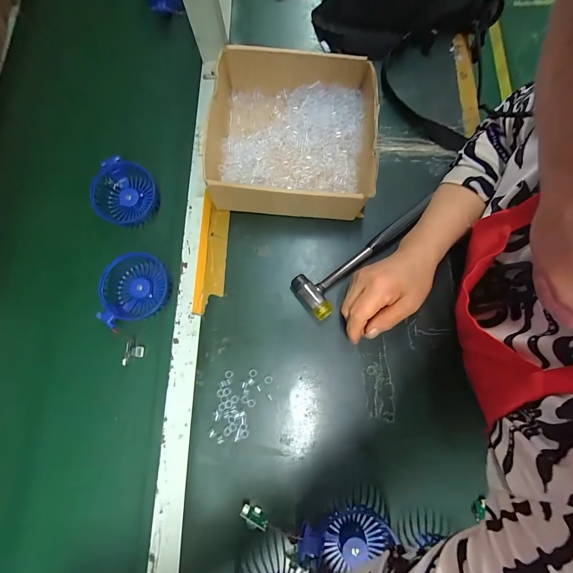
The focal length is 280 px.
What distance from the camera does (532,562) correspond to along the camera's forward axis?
141mm

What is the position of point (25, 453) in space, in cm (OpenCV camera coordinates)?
(-40.2, 25.8, 43.9)

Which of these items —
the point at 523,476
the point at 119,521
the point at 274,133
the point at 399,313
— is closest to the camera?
the point at 523,476

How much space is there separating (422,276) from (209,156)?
303 millimetres

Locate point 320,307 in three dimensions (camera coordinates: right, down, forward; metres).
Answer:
(0.043, 0.027, 0.355)

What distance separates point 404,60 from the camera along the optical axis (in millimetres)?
451

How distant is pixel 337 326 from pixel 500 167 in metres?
0.263

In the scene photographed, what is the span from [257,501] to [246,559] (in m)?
0.063

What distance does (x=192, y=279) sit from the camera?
38.7 centimetres

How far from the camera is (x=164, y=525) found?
12.84 inches

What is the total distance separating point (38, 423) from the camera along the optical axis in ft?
1.497

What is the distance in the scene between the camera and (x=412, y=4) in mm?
416

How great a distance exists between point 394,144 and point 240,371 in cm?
39.2

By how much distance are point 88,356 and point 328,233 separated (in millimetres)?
474

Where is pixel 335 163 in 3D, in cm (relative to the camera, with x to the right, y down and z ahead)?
(7.0, -17.5, 40.5)

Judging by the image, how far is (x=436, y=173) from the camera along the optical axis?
1.367 feet

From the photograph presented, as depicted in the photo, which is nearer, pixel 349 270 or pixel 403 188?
pixel 349 270

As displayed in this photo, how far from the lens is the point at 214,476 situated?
330 mm

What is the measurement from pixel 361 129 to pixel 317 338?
0.292 meters

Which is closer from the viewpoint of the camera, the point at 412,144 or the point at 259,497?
the point at 259,497

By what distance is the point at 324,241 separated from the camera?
39.8 cm

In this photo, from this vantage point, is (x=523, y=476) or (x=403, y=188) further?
(x=403, y=188)

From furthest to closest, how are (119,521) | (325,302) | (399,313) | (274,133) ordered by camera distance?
(119,521) → (274,133) → (325,302) → (399,313)
